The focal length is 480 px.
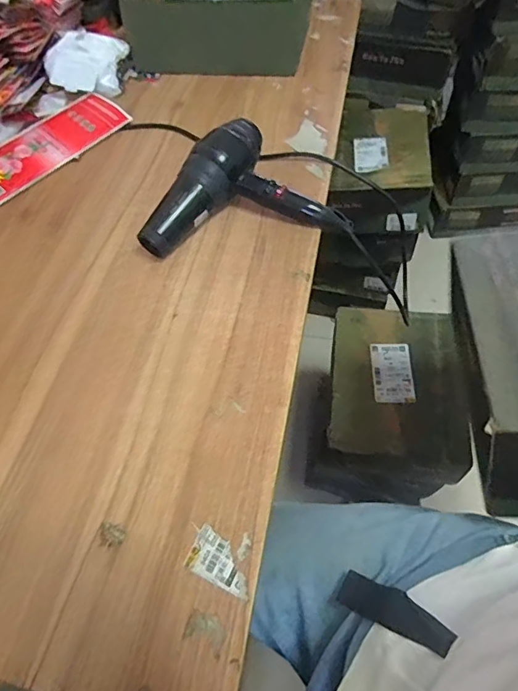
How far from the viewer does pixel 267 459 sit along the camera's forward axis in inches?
19.74

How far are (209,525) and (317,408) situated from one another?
851 mm

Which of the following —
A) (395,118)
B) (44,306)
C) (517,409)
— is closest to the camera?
(517,409)

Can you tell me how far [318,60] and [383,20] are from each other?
33.5 centimetres

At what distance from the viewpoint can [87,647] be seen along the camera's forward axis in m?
0.413

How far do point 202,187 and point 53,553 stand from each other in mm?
476

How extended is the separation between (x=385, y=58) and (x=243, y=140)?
2.473 feet

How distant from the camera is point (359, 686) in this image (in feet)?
1.156

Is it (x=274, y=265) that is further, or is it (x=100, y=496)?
(x=274, y=265)

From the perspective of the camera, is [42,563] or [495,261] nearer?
[42,563]

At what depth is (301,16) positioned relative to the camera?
935mm

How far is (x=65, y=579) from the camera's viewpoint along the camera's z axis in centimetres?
44.7

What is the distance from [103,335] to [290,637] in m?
0.405

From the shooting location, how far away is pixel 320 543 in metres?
0.512

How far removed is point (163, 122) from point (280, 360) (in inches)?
21.12

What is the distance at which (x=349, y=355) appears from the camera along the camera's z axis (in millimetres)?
946

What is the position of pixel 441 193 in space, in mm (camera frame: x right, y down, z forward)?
(588, -490, 1536)

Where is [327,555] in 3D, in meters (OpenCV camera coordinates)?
(0.072, 0.220, 0.499)

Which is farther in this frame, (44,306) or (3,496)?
(44,306)

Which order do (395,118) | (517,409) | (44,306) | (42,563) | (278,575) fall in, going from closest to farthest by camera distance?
(517,409) < (42,563) < (278,575) < (44,306) < (395,118)

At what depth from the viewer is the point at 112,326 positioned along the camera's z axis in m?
0.606

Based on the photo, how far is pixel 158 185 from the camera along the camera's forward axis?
756 millimetres

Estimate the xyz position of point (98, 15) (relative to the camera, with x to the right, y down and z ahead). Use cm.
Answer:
(-35.5, -73.2, 105.5)
